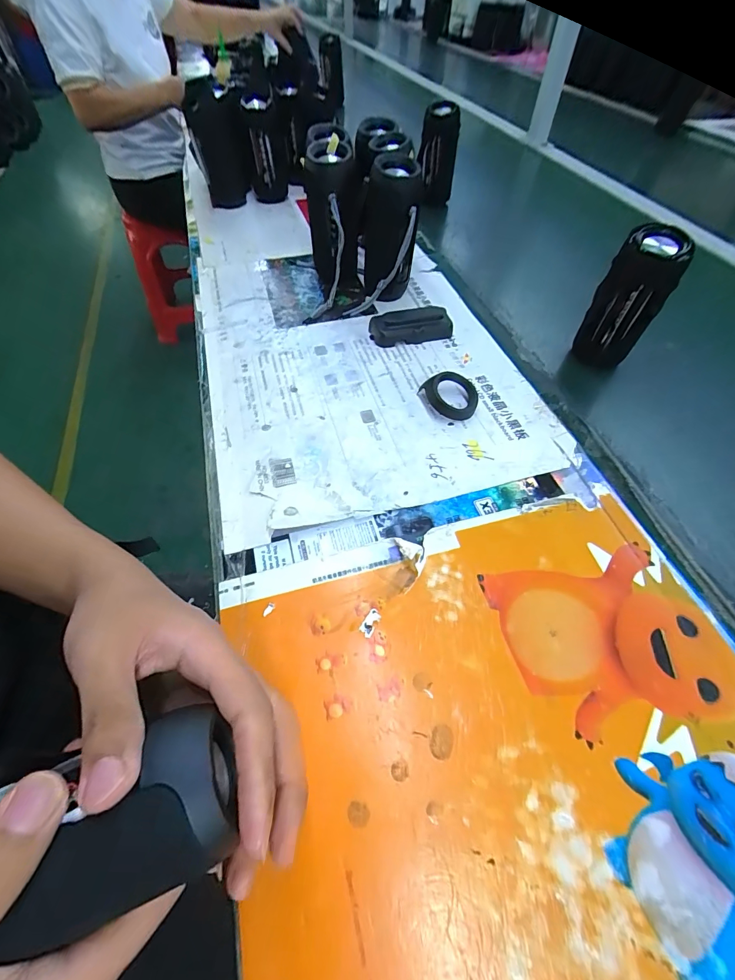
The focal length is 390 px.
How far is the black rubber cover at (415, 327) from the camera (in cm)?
50.7
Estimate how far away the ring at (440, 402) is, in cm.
43.1
